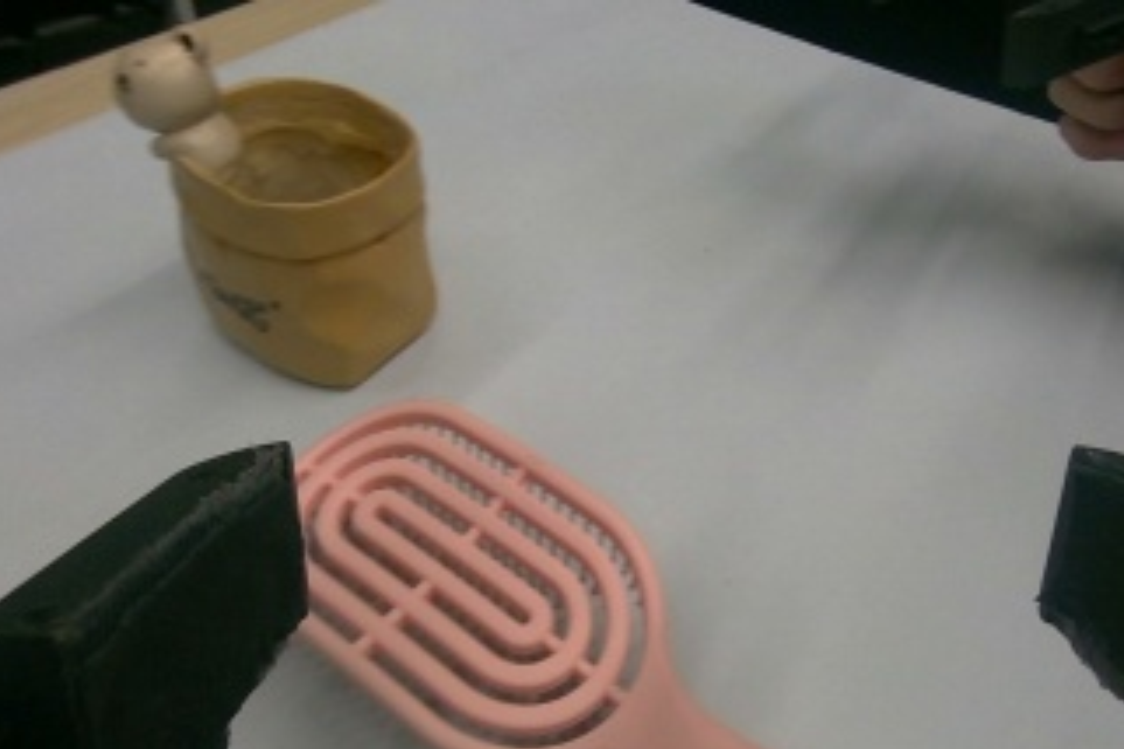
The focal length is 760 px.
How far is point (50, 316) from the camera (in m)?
0.283
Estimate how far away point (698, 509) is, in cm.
25.4
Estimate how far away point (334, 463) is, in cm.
21.4
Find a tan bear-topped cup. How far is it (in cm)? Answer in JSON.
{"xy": [302, 218], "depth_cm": 21.5}
